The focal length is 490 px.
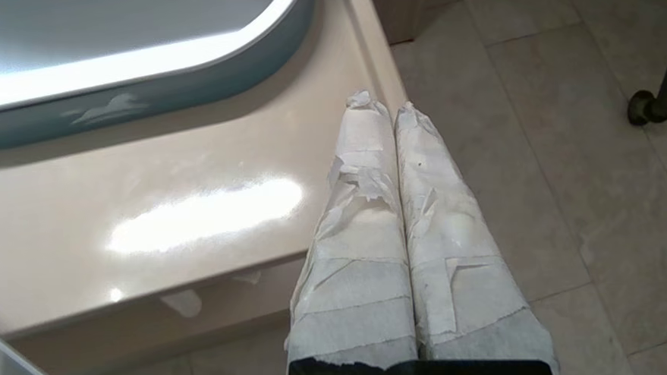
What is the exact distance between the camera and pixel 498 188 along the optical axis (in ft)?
4.22

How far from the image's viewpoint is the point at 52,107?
0.34 meters

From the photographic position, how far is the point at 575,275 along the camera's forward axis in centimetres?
122.5

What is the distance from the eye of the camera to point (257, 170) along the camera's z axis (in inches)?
14.46

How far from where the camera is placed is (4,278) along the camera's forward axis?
350mm

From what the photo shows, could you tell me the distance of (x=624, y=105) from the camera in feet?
4.38

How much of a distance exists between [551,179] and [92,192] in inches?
46.97

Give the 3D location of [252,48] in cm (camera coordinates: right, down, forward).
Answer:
(-5.8, -9.9, 34.8)

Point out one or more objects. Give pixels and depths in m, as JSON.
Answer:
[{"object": "grey-blue tray", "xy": [113, 77], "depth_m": 0.324}]

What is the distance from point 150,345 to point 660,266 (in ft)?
3.88

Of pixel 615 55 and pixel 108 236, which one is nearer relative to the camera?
pixel 108 236

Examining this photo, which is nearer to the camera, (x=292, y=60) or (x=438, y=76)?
(x=292, y=60)

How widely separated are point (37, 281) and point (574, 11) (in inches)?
59.76

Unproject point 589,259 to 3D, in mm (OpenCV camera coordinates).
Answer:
(645, 181, 1232)

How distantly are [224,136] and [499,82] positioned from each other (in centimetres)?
115.5

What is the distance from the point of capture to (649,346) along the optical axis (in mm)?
1169

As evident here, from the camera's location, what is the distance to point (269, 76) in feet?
1.27
